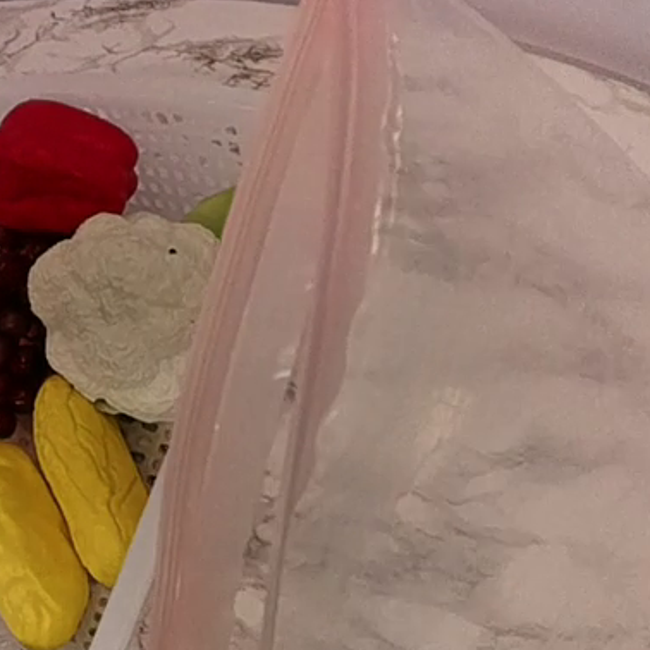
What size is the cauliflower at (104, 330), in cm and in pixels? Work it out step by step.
Real size ≈ 10.0 cm
Edges: (87, 397), (136, 214)
Apparent size = sqrt((136 - 87)^2 + (397 - 214)^2) = 189 px
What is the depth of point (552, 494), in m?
0.284
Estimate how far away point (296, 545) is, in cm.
30.8
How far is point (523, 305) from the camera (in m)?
0.315
